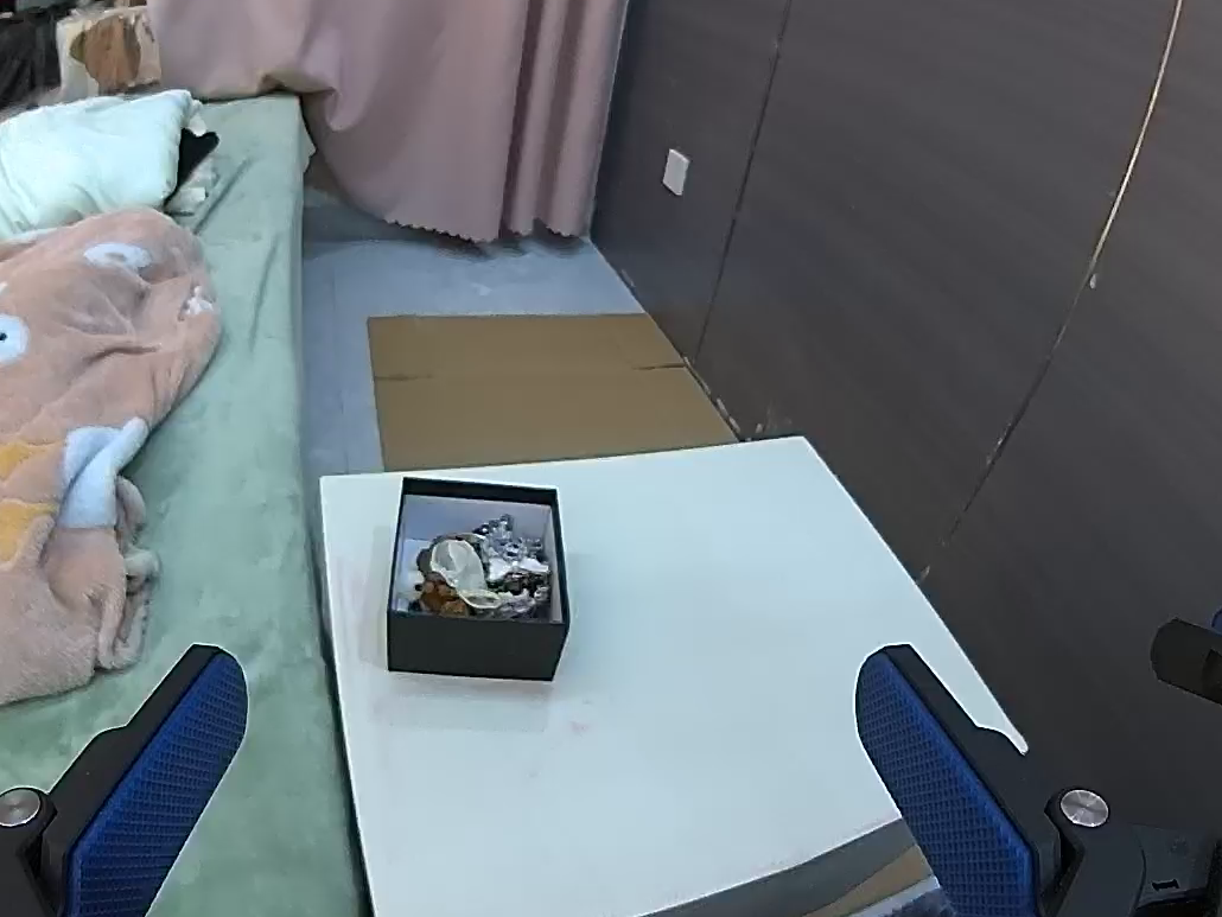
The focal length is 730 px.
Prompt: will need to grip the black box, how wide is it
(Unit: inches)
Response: 4.2 inches

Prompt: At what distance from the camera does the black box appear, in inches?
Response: 15.8 inches

